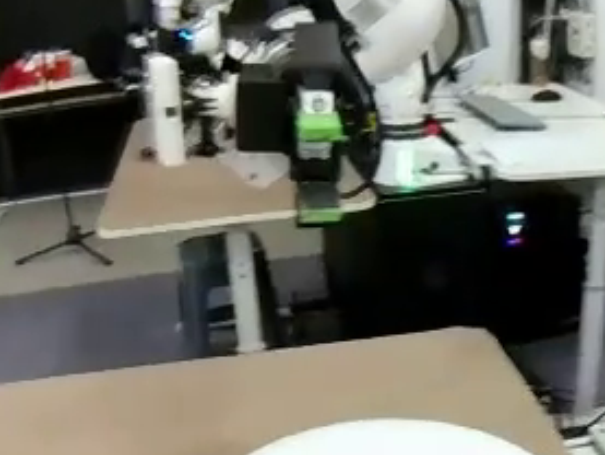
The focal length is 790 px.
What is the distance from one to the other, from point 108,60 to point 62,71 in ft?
0.831

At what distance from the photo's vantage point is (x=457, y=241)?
223.6 centimetres

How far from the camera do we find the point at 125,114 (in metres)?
4.343

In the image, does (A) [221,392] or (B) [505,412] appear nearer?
(B) [505,412]

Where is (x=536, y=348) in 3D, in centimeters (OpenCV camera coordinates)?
(77.2, 39.7, 251.6)

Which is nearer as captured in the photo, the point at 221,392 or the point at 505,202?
the point at 221,392

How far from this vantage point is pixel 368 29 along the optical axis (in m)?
0.619

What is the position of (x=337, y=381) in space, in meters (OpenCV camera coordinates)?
(0.033, 0.151, 0.766)

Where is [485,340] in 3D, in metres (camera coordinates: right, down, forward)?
(0.195, 0.119, 0.823)

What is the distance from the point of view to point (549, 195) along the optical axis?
2.597 m

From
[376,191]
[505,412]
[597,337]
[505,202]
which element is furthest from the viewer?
[505,202]

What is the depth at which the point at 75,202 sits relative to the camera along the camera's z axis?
4.399 metres

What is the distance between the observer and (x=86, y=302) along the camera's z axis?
321.2 centimetres

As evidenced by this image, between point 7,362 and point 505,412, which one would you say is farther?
point 7,362

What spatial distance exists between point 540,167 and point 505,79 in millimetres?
1566

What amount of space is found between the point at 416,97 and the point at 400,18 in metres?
1.191

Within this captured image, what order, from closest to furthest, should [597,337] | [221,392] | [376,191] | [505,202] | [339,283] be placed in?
[221,392], [376,191], [597,337], [339,283], [505,202]

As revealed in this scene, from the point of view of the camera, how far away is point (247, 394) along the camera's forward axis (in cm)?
75.9

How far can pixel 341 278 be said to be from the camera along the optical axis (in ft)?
7.497

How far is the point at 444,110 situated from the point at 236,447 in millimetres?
1841

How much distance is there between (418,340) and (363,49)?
0.344m

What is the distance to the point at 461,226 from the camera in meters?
2.222

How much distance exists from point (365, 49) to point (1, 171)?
418.1cm
